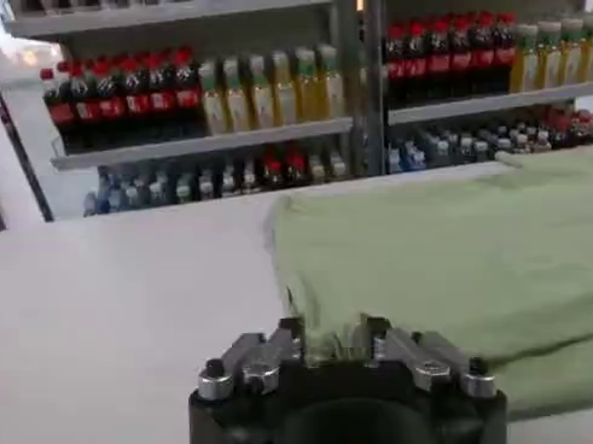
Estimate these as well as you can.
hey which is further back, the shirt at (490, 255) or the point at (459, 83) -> point at (459, 83)
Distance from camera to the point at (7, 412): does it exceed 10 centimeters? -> Yes.
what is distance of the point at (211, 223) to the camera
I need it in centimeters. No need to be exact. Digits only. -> 49
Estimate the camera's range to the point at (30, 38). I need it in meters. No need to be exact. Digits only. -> 1.13
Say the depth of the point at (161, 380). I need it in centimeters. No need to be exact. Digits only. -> 27
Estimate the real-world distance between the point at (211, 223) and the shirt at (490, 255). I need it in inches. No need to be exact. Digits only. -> 12
